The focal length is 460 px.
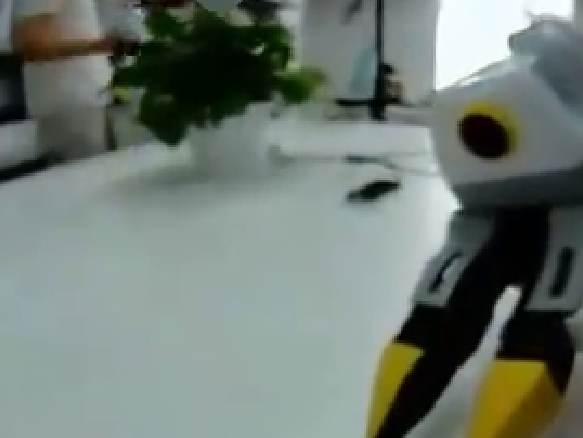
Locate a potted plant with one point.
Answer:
(206, 70)

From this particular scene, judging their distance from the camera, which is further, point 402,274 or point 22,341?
point 402,274

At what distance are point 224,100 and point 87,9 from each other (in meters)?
0.85

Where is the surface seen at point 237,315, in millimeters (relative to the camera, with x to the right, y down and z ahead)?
(-38, 66, 314)

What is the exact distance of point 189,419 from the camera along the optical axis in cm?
20.9

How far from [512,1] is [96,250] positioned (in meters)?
5.47

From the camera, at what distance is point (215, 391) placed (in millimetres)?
231

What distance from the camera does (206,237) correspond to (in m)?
0.48

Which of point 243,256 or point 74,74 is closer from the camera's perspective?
point 243,256

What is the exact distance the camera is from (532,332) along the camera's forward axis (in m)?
0.14

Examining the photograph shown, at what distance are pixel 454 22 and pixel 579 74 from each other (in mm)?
5439

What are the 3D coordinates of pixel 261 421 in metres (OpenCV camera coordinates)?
(-0.016, 0.097, 0.207)

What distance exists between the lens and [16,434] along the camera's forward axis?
18.9 cm

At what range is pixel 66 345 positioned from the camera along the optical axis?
275mm

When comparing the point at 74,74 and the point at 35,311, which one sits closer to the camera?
the point at 35,311

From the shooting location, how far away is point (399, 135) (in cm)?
137.5

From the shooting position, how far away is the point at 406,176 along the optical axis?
2.536ft

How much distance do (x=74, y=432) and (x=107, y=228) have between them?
36.9 centimetres
